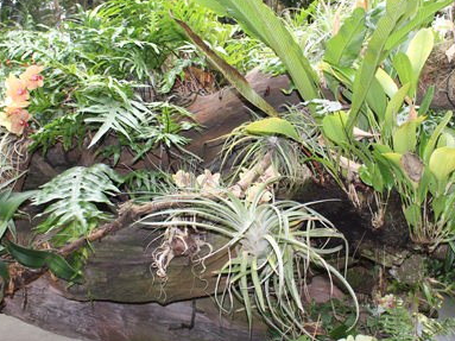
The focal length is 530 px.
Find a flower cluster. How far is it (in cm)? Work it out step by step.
Pixel: (19, 99)
Opposite edges: (8, 130), (33, 64)
Apparent size = √((33 − 8)² + (130 − 64)²) = 71 px
Real size ≈ 23.6 cm
Depth = focal length × real size ÷ apparent size = 530 × 23.6 ÷ 71 = 176.2 cm
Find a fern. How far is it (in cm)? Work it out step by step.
Pixel: (76, 201)
Opposite edges: (40, 231), (112, 169)
Apparent size = √((112 − 40)² + (231 − 169)²) = 95 px
Real size ≈ 29.2 cm
Depth = focal length × real size ÷ apparent size = 530 × 29.2 ÷ 95 = 162.9 cm
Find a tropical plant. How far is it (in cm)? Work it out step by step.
Pixel: (261, 250)
Opposite edges: (157, 212), (356, 307)
Apparent size = √((356 − 157)² + (307 − 212)²) = 221 px
Real size ≈ 64.9 cm
Depth = focal length × real size ÷ apparent size = 530 × 64.9 ÷ 221 = 155.6 cm
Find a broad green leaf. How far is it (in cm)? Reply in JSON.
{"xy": [395, 16], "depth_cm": 137.5}
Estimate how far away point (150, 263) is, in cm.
162.2
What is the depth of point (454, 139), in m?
1.591
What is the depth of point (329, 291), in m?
1.846
